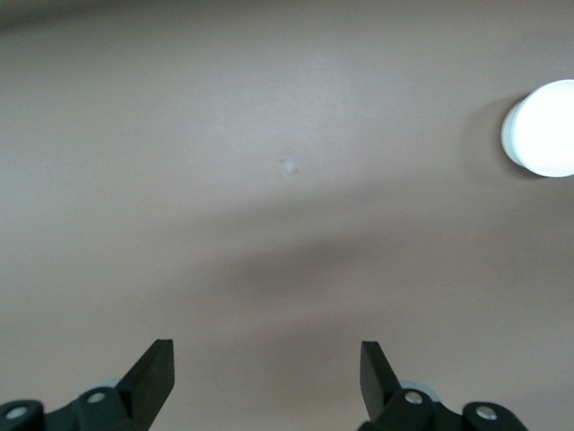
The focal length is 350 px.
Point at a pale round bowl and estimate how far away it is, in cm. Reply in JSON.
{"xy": [542, 129], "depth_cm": 45.6}
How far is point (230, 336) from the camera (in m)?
0.54
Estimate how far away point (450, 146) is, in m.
0.49
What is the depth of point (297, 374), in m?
0.56
